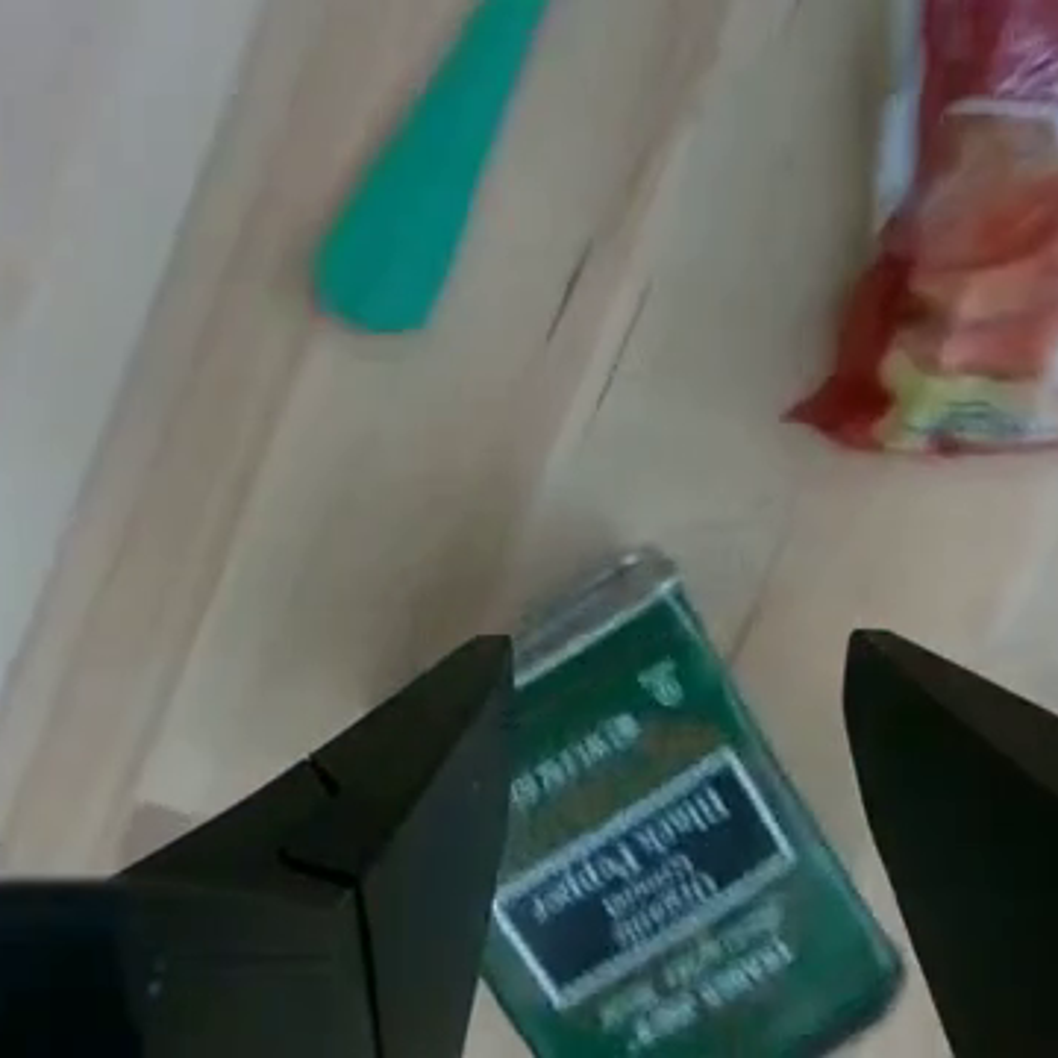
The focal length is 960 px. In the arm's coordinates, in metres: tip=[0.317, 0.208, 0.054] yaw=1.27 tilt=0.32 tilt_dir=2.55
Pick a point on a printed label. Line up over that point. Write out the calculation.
Printed label: at (659, 853)
Going straight down, the gripper lands at: (662, 637)
Gap right in the image ~ 0.000 m
Gap up in the image ~ -0.033 m
Image right, in the arm's axes = (cos(yaw), sin(yaw)) = (cos(1.27), sin(1.27)) = (0.296, 0.955)
Image up, in the arm's axes = (-sin(yaw), cos(yaw)) = (-0.955, 0.296)
Move = gap right * image right + gap up * image up = 0.000 * (0.296, 0.955) + (-0.033) * (-0.955, 0.296) = (0.032, -0.010) m
Target = tip + move = (0.317, 0.208) + (0.032, -0.010) = (0.349, 0.198) m
Distance to move = sqrt(0.032**2 + (-0.010)**2) = 0.034 m
Lined up before the move (within 0.02 m)? 0.034 >= 0.02, so no
